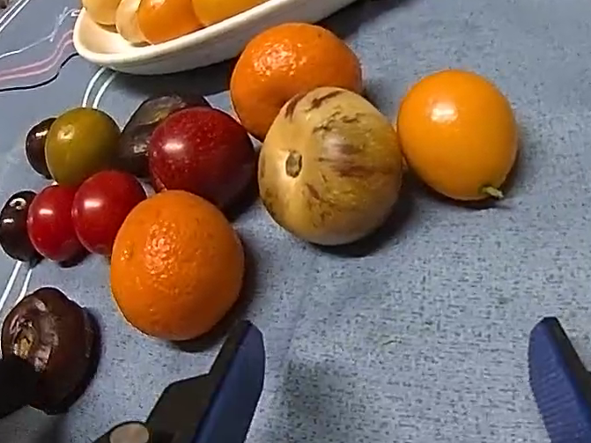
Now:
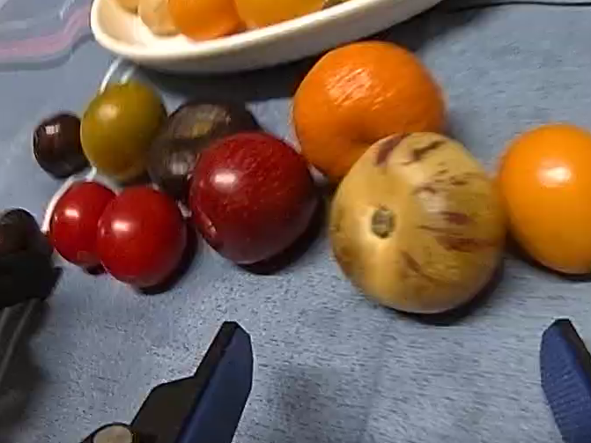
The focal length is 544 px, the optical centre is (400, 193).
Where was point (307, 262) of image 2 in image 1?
[249, 217]
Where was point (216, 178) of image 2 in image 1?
[165, 147]
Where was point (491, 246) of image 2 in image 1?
[382, 173]
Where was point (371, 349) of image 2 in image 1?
[298, 280]
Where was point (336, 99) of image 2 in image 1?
[260, 70]
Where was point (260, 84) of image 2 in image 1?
[216, 77]
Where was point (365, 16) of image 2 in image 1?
[301, 5]
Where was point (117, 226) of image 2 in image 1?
[88, 205]
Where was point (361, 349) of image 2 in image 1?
[289, 280]
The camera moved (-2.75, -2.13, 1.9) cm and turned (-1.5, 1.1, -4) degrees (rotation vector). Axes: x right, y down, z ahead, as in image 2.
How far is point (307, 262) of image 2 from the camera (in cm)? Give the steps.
In image 1: (249, 217)
Lens distortion: small
Corrected for the turn = (249, 217) rotated by (1.5, -1.1, 4) degrees = (237, 192)
Disparity in x = 237 − 307 = -70 px
Pixels from centre = 237 − 400 = -163 px
Depth = (focal length × move right − pixels from centre × move ahead) / disparity = (544 × (-2.75) − (-163) × 1.9) / (-70) = (-1496 − (-309.7)) / (-70) = -1186.3 / (-70) = 16.9 cm
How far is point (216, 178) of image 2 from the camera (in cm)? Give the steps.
In image 1: (165, 147)
Lens distortion: too large to triangulate
Depth ≈ 14.6 cm
